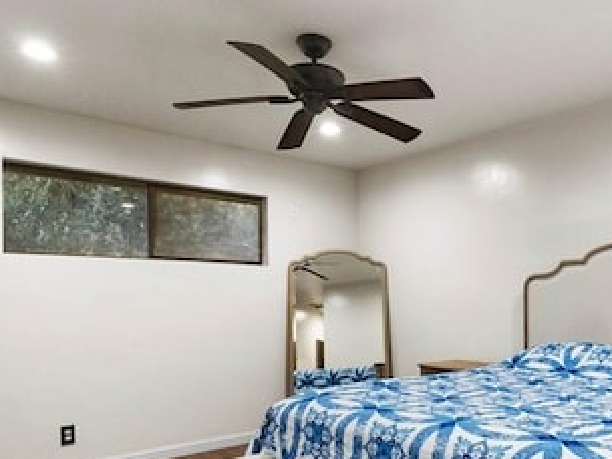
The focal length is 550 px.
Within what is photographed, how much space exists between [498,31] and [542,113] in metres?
1.32

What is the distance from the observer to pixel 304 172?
541 centimetres

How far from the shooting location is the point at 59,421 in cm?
412

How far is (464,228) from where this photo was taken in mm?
4471

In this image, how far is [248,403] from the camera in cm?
484

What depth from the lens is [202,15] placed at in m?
2.92

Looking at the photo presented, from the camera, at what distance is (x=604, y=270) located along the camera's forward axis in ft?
10.8

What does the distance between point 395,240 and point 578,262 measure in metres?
1.96

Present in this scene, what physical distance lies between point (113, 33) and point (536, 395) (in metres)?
2.73

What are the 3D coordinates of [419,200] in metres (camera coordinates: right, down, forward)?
(1.04, -0.26, 4.94)

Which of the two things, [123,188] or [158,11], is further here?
[123,188]

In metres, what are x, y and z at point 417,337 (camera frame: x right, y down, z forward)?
(1.02, 0.97, 4.84)

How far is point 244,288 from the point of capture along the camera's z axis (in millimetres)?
4971

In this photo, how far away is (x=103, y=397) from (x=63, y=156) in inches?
67.1

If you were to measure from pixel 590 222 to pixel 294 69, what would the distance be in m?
2.20

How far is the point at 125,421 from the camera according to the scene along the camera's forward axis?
14.2 feet

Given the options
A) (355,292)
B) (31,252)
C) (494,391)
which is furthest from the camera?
(355,292)

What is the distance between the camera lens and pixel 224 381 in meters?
4.77

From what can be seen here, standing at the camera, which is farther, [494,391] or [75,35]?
[75,35]

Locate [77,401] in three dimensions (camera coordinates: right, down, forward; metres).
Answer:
(-1.53, 1.23, 4.20)

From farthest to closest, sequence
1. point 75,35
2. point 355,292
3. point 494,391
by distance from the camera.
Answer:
1. point 355,292
2. point 75,35
3. point 494,391

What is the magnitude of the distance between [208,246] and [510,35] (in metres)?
3.02

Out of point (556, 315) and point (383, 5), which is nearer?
point (383, 5)
